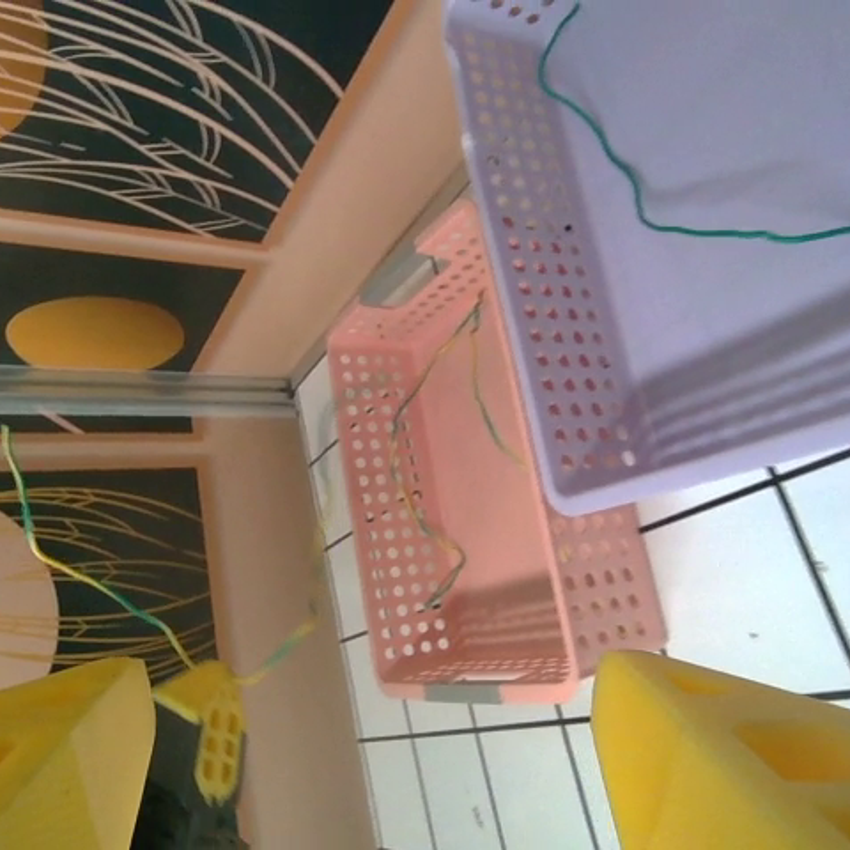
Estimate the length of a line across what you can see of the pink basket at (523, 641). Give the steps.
True size ≈ 29.2 cm
Edges: (419, 242), (533, 700)
Apparent size = √((533 - 419)² + (700 - 242)²) = 472 px
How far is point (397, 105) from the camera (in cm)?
51.9
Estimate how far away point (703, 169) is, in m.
0.37
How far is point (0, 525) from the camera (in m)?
0.72
